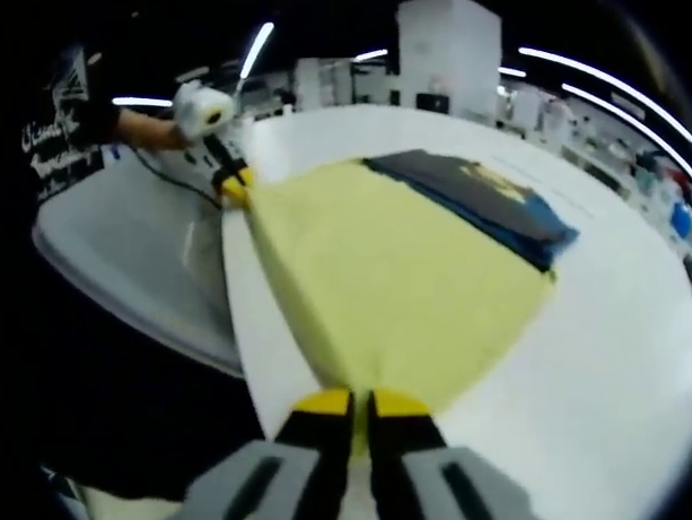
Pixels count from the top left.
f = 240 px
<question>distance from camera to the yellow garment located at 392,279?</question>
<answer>approximately 16.9 cm</answer>
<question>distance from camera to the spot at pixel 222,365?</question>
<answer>approximately 13.4 cm</answer>
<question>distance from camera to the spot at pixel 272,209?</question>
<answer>approximately 26.7 cm</answer>
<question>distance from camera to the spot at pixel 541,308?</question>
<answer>approximately 13.7 cm</answer>
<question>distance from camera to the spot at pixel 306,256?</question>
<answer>approximately 19.9 cm</answer>
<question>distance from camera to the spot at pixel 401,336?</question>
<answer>approximately 13.0 cm</answer>
